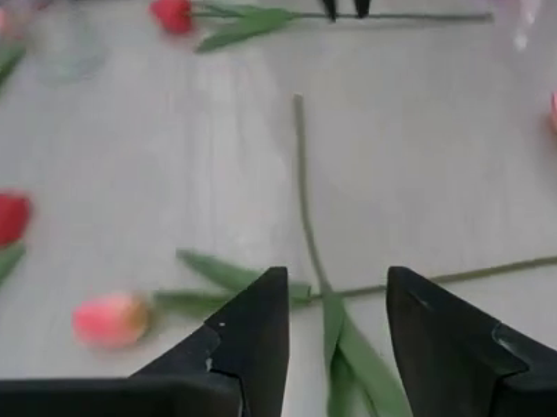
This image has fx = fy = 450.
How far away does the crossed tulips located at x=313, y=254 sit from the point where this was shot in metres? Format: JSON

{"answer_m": 0.302}

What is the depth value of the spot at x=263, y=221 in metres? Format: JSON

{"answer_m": 0.321}

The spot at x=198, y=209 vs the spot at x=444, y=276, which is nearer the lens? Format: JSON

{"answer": "spot at x=444, y=276"}

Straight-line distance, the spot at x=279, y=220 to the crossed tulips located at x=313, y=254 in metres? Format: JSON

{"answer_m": 0.037}

